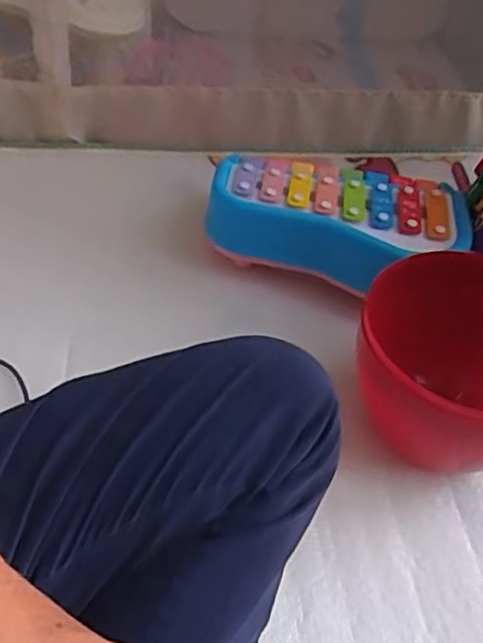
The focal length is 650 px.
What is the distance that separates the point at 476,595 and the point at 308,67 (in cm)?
102.6

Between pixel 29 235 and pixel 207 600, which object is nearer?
pixel 207 600

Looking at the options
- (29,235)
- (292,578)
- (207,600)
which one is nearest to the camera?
(207,600)

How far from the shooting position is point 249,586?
1.295 ft

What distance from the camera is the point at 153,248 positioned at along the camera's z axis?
87.8 centimetres

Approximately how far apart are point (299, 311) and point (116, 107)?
39.0cm

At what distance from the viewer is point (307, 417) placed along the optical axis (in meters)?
0.422

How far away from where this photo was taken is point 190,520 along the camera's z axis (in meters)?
0.383

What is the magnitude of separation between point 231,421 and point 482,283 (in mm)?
342

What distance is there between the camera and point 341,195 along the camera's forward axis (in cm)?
80.1

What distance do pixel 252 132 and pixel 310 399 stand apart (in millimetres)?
613

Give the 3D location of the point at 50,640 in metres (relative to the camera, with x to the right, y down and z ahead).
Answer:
(-0.063, 0.106, 0.211)

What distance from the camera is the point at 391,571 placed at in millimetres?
563

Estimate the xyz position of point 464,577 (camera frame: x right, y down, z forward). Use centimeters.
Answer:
(19.5, 22.4, 56.4)

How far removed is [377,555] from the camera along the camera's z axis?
572 millimetres

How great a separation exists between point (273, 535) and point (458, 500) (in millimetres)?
289

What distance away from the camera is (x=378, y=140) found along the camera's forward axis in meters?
0.999

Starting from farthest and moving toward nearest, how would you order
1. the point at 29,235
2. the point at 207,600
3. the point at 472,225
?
the point at 29,235 > the point at 472,225 > the point at 207,600

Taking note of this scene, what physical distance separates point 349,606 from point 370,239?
0.389 m

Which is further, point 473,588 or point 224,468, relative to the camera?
point 473,588

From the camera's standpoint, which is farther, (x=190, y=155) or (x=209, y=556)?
(x=190, y=155)

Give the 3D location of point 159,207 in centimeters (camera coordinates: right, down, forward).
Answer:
(-10.9, -15.2, 87.7)

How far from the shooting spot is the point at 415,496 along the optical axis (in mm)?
622
